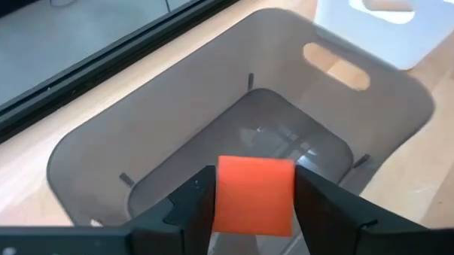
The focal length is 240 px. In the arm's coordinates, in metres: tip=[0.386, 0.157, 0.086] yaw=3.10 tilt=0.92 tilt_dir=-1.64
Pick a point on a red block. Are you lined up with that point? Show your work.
Red block: at (254, 193)
Spot straight below the gripper: (251, 180)
Offset right in the image ≈ -0.001 m
Offset up in the image ≈ -0.009 m
Image right, in the arm's axes = (cos(yaw), sin(yaw)) = (cos(3.10), sin(3.10)) = (-0.999, 0.042)
Image up, in the arm's axes = (-sin(yaw), cos(yaw)) = (-0.042, -0.999)
Move = offset right × image right + offset up × image up = -0.001 × (-0.999, 0.042) + (-0.009) × (-0.042, -0.999) = (0.001, 0.009) m
New position = tip + move = (0.386, 0.157) + (0.001, 0.009) = (0.387, 0.166) m
Length of the move = √(0.001² + 0.009²) = 0.009 m
Lined up (within 0.02 m)? 0.009 < 0.02, so yes
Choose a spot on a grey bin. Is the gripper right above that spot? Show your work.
Grey bin: at (377, 113)
Spot straight below the gripper: (251, 180)
Offset right in the image ≈ 0.099 m
Offset up in the image ≈ 0.067 m
Image right, in the arm's axes = (cos(yaw), sin(yaw)) = (cos(3.10), sin(3.10)) = (-0.999, 0.042)
Image up, in the arm's axes = (-sin(yaw), cos(yaw)) = (-0.042, -0.999)
Move = offset right × image right + offset up × image up = 0.099 × (-0.999, 0.042) + 0.067 × (-0.042, -0.999) = (-0.102, -0.063) m
New position = tip + move = (0.386, 0.157) + (-0.102, -0.063) = (0.284, 0.094) m
Length of the move = √((-0.102)² + (-0.063)²) = 0.120 m
Lined up (within 0.02 m)? 0.120 ≥ 0.02, so no
